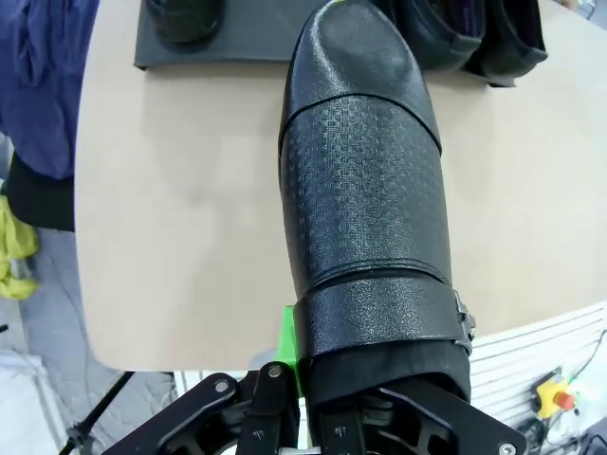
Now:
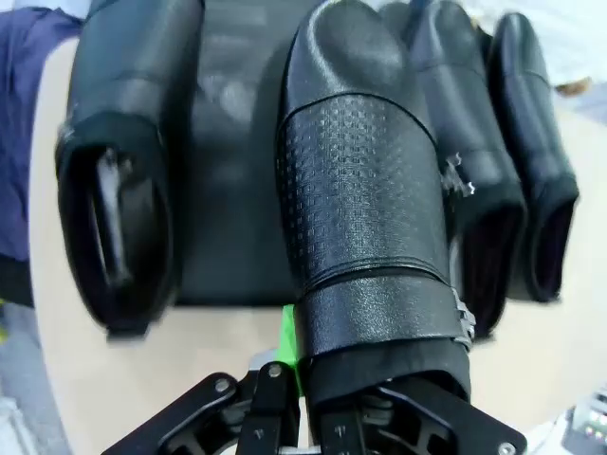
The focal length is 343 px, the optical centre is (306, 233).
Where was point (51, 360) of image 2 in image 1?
[83, 167]
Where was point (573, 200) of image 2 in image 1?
out of view
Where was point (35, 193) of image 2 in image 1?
[98, 33]
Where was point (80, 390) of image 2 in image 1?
[104, 194]
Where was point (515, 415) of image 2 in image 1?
[554, 280]
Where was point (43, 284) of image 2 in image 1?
[91, 98]
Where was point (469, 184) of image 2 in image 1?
out of view
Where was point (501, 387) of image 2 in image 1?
[533, 234]
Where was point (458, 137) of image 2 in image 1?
out of view
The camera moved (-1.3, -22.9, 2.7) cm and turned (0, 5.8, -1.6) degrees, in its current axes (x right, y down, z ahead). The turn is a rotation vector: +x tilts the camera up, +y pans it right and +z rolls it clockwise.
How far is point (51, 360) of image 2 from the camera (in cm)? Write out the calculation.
In image 1: (83, 167)
Lens distortion: too large to triangulate
Depth ≈ 28.9 cm
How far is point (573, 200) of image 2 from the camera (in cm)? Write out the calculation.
In image 1: out of view, so can't triangulate
Depth ≈ 22.2 cm
